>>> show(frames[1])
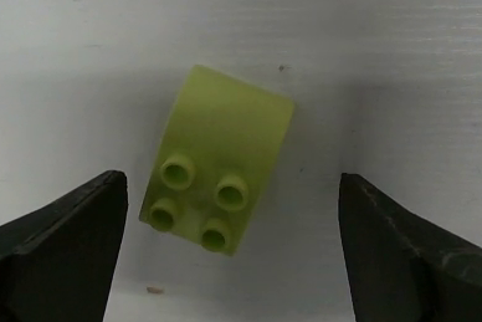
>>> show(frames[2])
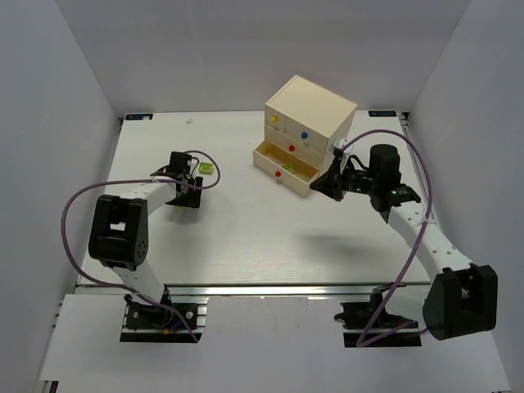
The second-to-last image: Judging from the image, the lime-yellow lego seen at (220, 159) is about 48 mm long.
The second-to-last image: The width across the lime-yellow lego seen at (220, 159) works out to 31 mm.
